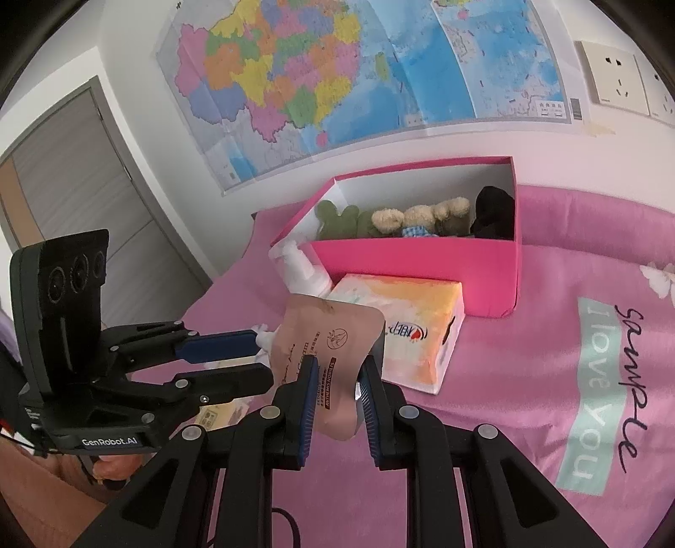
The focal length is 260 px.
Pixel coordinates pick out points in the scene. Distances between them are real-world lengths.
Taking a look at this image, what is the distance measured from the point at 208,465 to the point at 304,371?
0.177 ft

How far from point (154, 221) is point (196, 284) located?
0.46 meters

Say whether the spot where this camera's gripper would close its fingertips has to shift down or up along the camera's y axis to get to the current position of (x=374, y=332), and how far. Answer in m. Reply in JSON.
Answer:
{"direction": "up", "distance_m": 0.020}

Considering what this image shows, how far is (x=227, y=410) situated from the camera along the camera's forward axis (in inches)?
9.47

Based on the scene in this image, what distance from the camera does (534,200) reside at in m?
0.25

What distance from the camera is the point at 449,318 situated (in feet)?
0.62

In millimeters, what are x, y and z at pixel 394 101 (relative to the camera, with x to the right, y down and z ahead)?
(79, -280, 290)

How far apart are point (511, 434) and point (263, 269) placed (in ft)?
1.58

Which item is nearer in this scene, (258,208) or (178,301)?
(258,208)

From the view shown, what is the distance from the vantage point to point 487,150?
0.882ft

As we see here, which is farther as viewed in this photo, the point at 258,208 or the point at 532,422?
the point at 258,208

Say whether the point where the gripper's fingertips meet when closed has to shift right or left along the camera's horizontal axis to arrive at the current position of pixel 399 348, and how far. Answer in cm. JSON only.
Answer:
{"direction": "right", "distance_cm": 4.2}

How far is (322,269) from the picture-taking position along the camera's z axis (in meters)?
0.27

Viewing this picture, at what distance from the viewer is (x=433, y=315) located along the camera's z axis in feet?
0.62

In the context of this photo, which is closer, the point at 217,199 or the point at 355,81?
the point at 355,81

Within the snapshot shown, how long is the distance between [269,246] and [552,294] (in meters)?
0.55

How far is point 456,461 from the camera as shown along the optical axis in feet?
0.20

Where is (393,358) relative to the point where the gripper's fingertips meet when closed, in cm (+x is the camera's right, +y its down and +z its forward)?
(3.8, 0.8, 5.4)

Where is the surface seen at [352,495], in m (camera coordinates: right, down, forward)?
(0.010, 0.152, 0.157)

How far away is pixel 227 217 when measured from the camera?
2.877 feet

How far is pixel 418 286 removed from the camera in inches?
8.67

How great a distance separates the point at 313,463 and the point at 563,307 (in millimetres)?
274

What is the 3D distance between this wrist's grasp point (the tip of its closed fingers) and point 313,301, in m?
0.05

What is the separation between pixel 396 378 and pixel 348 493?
0.341ft

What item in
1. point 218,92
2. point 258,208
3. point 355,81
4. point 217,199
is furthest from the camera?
point 217,199

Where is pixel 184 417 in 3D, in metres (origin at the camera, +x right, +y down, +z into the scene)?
(-0.073, 0.057, 0.098)

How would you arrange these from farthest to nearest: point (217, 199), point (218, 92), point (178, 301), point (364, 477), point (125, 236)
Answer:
point (178, 301) > point (125, 236) > point (217, 199) > point (218, 92) > point (364, 477)
